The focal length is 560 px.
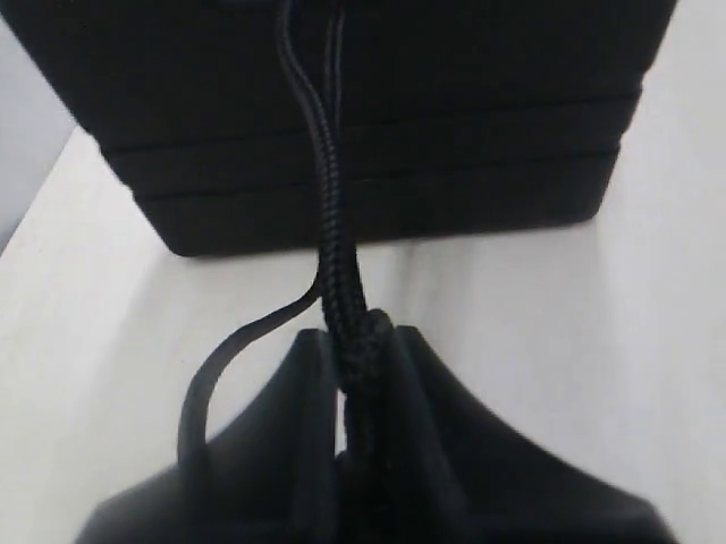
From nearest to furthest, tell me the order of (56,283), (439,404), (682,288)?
(439,404)
(682,288)
(56,283)

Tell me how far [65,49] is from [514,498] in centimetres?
23.9

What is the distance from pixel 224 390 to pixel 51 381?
11.1 centimetres

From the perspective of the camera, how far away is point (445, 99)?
25.0 centimetres

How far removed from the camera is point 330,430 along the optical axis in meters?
0.10

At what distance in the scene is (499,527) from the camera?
0.05m

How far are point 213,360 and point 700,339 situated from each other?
262 mm

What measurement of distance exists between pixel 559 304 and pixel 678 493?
103 millimetres

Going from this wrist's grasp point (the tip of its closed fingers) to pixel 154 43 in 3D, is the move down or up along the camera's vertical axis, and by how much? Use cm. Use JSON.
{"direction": "up", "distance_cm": 11.3}

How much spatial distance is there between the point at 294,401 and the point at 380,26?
0.17m

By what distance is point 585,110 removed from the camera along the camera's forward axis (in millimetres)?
259

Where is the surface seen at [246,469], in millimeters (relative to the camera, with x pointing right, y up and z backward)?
(-13, -26, -64)

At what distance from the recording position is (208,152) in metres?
0.28

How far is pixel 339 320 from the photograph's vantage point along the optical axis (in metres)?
0.12

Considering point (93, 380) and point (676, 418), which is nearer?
point (676, 418)

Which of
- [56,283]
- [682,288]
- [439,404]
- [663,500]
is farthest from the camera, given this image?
[56,283]

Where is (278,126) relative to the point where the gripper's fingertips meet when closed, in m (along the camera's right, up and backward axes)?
(-0.041, 0.089, -0.145)

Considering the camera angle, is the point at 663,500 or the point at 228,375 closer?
the point at 663,500

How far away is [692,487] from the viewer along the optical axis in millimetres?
253

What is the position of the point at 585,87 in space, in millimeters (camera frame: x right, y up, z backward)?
(99, 70, -247)

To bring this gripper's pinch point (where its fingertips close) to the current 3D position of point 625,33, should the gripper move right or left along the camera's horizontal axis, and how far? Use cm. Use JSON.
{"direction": "right", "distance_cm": 10.4}

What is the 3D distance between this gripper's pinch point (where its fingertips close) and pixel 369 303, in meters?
0.21

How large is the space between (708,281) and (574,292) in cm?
6.8

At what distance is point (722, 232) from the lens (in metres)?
0.32

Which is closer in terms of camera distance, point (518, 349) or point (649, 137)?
point (518, 349)

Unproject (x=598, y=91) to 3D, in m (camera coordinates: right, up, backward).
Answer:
(0.105, 0.069, -0.250)

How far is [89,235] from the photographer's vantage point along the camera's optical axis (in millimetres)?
399
